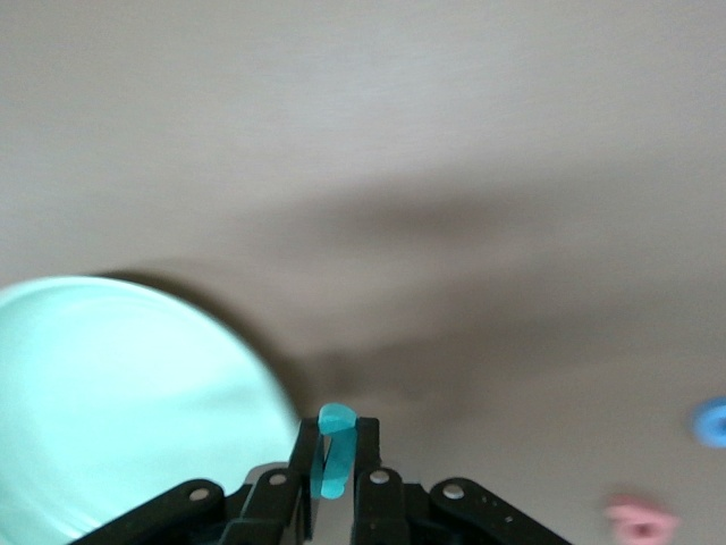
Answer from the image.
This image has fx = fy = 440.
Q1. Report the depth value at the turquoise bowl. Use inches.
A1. 9.6 in

